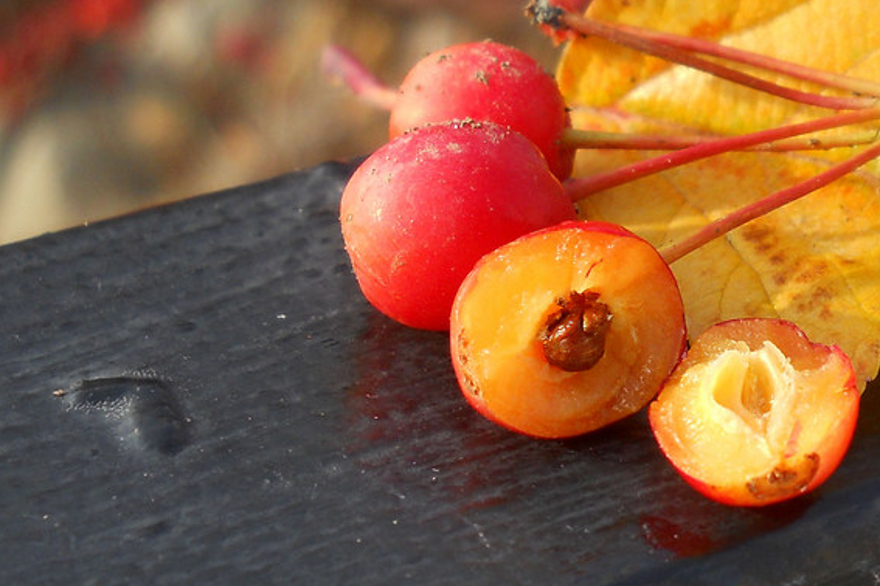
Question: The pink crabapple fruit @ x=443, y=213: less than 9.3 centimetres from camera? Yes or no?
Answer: no

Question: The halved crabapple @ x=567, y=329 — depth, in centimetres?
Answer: 11.2 centimetres

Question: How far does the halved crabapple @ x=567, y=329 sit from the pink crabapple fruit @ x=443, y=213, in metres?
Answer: 0.011 metres

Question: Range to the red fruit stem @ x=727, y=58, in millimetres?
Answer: 128 millimetres

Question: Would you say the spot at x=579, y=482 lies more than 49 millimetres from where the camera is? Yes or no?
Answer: yes

